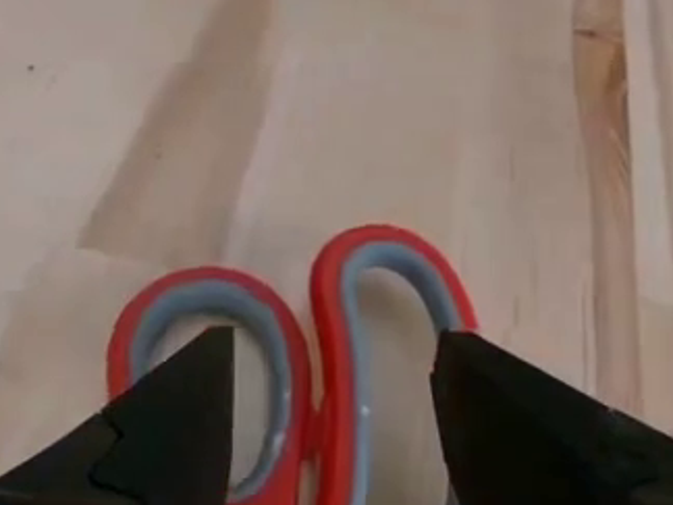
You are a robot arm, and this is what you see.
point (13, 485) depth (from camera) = 0.056 metres
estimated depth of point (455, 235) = 0.160 metres
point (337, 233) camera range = 0.155 metres
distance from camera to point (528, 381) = 0.086 metres
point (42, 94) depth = 0.159 metres
